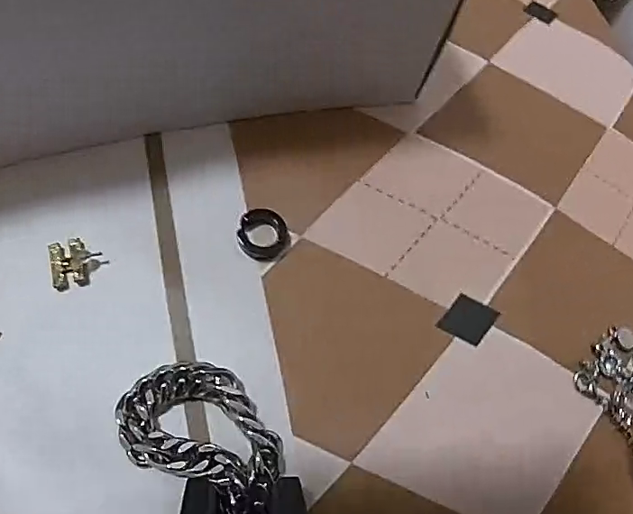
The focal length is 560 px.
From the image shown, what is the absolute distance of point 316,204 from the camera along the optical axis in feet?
0.499

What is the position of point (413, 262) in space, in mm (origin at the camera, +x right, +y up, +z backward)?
(26, -1, -150)

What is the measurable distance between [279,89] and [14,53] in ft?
0.237

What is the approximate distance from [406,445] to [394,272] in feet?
0.148

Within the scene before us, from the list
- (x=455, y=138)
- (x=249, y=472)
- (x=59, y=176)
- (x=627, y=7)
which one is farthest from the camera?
(x=627, y=7)

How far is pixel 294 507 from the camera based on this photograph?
0.333ft

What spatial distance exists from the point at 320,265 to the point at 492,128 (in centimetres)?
7.8

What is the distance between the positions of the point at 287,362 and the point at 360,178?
57mm

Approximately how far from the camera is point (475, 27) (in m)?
0.192

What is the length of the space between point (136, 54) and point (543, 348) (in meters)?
0.132

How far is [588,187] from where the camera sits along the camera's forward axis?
0.171 meters

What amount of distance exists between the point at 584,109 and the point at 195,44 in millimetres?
141

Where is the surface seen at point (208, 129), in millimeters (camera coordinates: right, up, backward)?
(-30, 38, -157)

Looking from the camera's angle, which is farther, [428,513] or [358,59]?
[358,59]

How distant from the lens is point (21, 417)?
11.9cm

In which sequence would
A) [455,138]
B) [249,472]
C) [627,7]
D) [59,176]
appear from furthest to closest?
[627,7]
[455,138]
[59,176]
[249,472]

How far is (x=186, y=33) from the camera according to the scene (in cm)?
12.3

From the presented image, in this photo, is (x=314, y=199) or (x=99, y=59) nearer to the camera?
(x=99, y=59)

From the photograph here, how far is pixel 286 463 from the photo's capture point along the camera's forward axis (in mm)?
125

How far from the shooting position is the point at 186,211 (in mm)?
146

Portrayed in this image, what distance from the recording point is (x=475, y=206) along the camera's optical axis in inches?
6.29

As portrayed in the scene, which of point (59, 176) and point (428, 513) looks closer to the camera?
point (428, 513)

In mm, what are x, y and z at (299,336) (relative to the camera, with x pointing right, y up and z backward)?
(-4, -20, -137)
